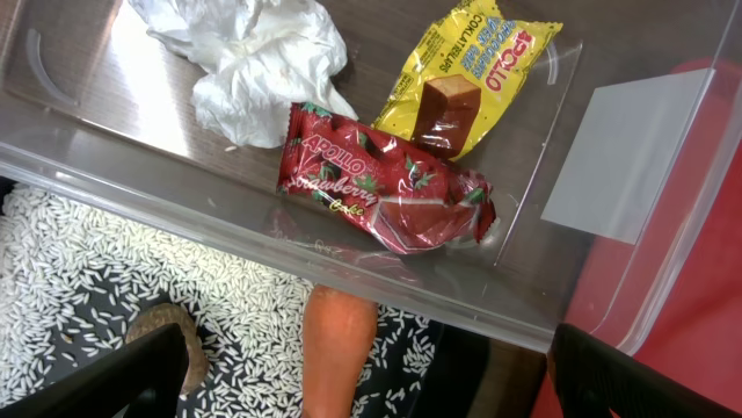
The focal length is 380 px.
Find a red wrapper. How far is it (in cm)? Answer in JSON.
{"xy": [413, 199], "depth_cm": 18.6}
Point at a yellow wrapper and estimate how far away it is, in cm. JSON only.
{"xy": [478, 51], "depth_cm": 18.6}
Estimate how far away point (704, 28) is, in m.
0.161
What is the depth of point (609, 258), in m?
0.168
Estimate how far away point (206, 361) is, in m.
0.202
